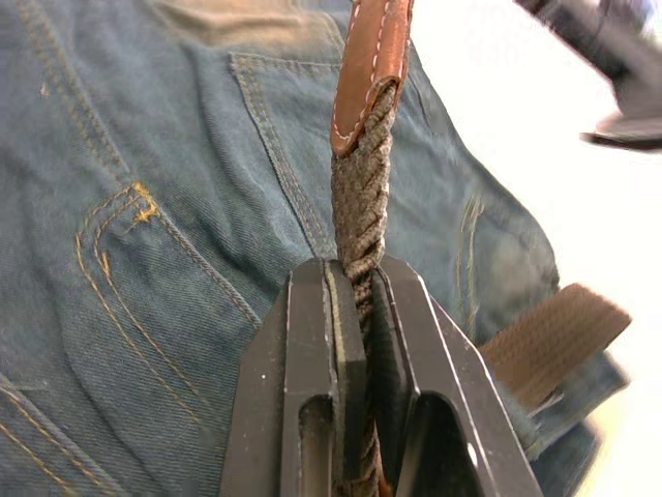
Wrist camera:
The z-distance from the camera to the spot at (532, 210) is 30.8 centimetres.
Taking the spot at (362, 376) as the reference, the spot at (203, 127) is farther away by 14.6 centimetres.
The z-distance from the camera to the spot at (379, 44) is 7.9 centimetres.
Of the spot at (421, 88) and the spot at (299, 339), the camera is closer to the spot at (299, 339).
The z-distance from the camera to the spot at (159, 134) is 19.6 centimetres.
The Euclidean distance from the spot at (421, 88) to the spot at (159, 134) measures 21.2 centimetres.
